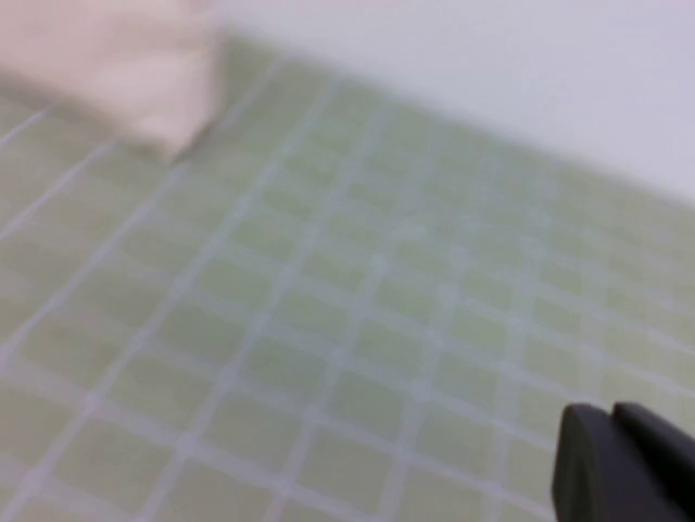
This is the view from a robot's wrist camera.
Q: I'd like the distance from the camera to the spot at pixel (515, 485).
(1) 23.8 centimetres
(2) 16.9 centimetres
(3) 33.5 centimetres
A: (3) 33.5 centimetres
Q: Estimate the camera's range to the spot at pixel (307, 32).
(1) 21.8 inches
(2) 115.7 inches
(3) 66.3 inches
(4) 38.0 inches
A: (1) 21.8 inches
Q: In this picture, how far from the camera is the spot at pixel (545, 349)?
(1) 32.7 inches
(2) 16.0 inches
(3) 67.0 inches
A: (2) 16.0 inches
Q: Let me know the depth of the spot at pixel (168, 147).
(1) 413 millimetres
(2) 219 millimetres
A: (1) 413 millimetres
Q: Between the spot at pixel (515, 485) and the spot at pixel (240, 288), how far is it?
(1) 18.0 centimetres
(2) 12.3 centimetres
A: (1) 18.0 centimetres
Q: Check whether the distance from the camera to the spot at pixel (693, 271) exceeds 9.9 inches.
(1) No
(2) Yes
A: (2) Yes
